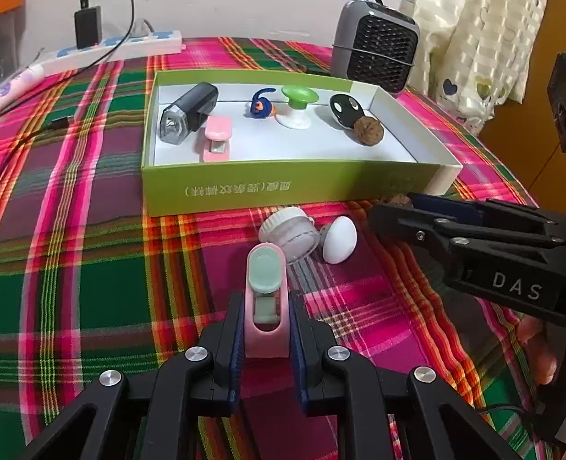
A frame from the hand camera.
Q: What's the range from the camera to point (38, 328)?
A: Estimated at 0.091 m.
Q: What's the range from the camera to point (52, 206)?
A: Estimated at 0.134 m.
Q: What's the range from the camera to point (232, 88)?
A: Estimated at 0.235 m.
